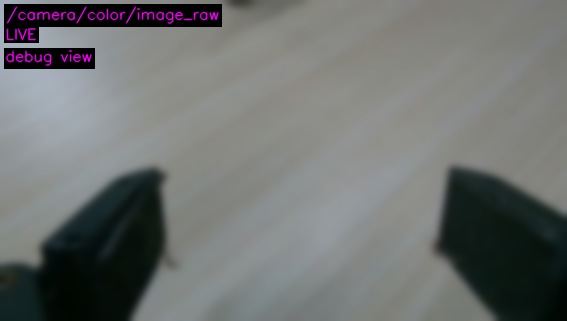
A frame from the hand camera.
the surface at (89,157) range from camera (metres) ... 0.17
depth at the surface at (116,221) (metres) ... 0.07
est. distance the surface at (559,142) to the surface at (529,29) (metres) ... 0.10
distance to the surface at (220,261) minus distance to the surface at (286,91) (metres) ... -0.06
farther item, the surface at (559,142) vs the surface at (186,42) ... surface at (186,42)
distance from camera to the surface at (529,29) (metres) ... 0.24
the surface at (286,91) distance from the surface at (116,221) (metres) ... 0.14
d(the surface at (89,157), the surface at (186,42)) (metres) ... 0.10
